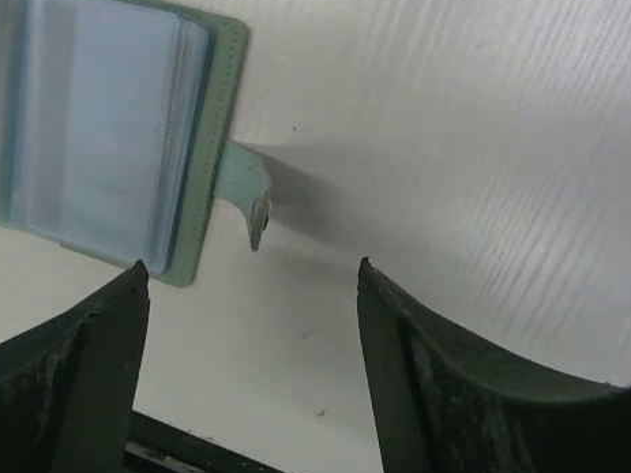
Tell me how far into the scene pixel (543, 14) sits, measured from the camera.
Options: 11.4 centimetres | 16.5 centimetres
16.5 centimetres
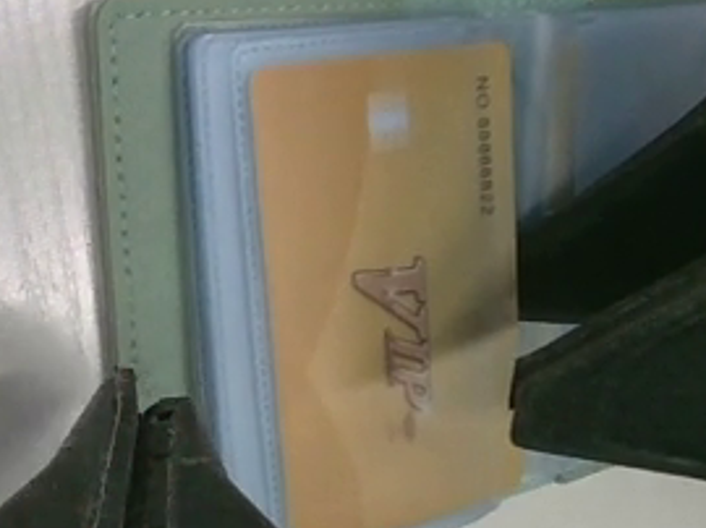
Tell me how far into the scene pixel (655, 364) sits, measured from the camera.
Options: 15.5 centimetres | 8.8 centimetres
15.5 centimetres
